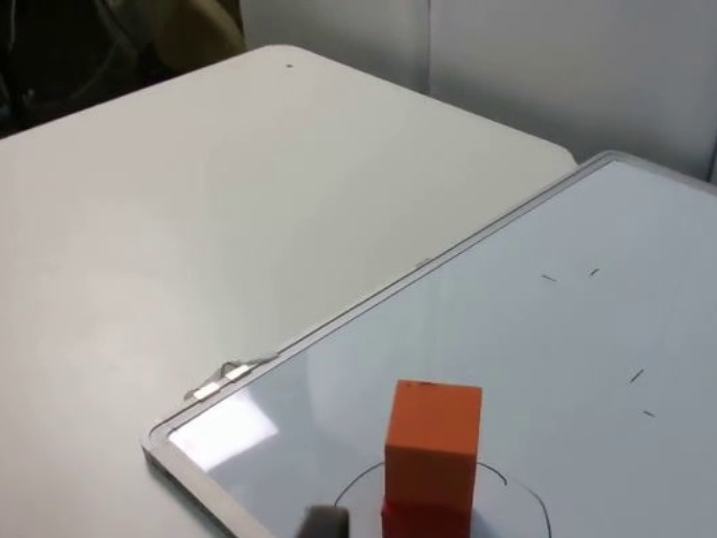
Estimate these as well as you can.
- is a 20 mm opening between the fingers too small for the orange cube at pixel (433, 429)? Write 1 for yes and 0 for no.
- 1
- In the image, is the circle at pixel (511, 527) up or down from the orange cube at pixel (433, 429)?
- down
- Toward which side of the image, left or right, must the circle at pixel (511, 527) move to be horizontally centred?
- left
